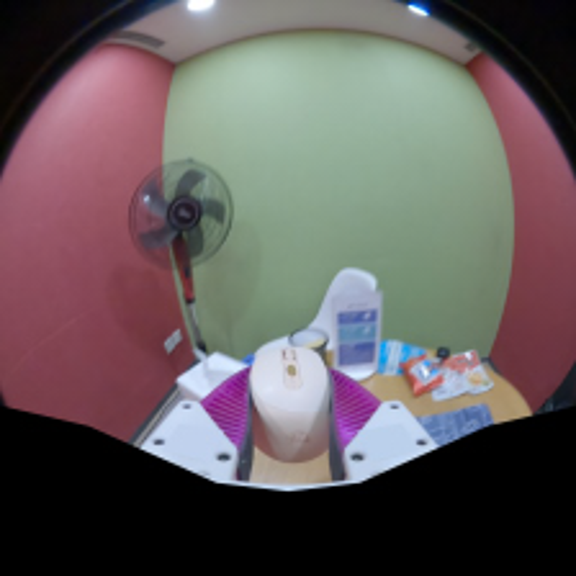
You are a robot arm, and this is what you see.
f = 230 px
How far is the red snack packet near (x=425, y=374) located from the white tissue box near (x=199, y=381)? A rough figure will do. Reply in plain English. The segment joining the red snack packet near (x=425, y=374) and the white tissue box near (x=199, y=381) has a length of 47 cm.
